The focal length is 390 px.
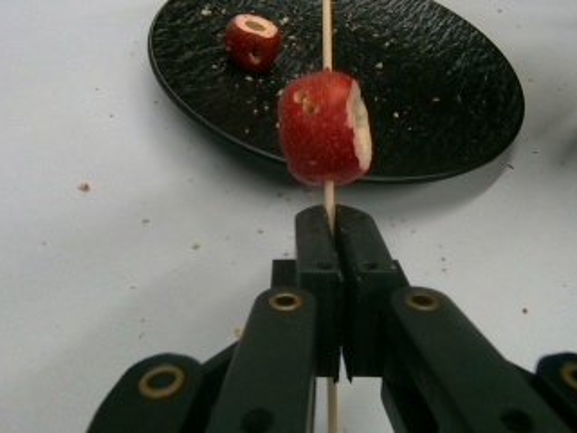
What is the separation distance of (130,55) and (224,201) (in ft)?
0.403

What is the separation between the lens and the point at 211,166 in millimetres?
183

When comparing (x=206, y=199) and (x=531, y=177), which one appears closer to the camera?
(x=206, y=199)

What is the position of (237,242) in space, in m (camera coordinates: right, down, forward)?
(-0.021, 0.011, 0.159)

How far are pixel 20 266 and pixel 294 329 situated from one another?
0.417ft

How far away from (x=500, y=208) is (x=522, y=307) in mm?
53

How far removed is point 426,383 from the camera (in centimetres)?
5.3

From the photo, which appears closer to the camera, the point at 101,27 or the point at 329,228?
the point at 329,228

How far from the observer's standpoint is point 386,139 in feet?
0.631

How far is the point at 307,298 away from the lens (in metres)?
0.069

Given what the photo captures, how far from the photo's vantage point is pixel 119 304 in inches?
5.43

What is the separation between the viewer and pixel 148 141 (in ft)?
0.617

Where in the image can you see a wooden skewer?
[327,35]

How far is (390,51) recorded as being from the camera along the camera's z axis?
25.1 centimetres

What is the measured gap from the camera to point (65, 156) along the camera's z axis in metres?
0.176

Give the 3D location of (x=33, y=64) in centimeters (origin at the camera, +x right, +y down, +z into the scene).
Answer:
(-13.9, -8.3, 21.3)

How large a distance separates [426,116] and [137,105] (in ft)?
0.500

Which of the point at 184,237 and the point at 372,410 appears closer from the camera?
the point at 372,410
